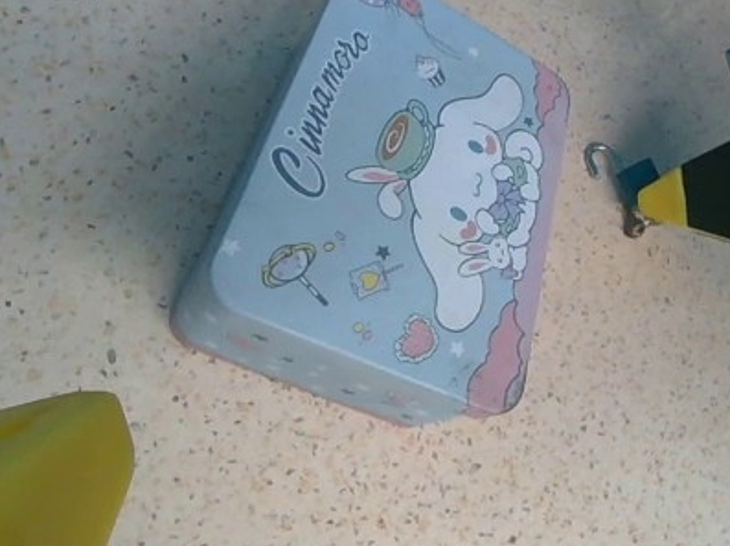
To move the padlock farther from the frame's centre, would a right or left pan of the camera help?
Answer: Left
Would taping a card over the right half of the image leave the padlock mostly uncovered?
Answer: No
